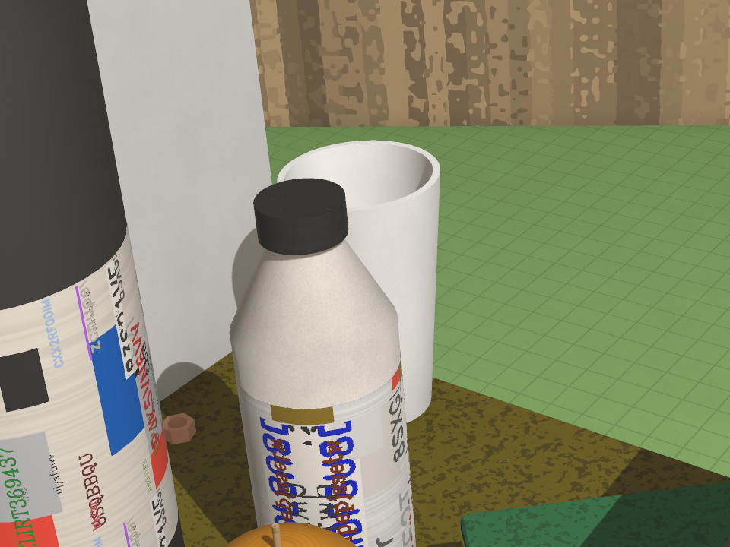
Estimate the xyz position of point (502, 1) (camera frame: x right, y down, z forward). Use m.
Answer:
(0.274, -0.543, 2.904)

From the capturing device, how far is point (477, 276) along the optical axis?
8.154 feet

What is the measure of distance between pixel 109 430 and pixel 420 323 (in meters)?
0.179

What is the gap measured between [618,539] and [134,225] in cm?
24.8

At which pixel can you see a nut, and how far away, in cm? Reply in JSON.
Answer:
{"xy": [179, 428], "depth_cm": 62.6}

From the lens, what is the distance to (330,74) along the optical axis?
3.047 metres

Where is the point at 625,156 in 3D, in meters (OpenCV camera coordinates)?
(0.512, -0.231, 2.860)

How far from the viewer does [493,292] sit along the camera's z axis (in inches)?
95.89

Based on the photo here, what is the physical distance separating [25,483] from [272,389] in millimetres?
84

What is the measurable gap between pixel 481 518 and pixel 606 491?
0.085 metres

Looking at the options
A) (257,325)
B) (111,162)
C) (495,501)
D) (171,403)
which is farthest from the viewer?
(171,403)

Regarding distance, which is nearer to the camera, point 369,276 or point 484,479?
point 369,276

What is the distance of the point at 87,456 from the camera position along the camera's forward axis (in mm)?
460

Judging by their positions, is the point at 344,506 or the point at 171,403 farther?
the point at 171,403

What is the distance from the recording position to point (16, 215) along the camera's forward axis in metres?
0.415

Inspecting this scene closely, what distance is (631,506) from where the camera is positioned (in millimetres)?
511

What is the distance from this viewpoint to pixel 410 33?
116.94 inches

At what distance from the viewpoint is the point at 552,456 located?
59.9 centimetres
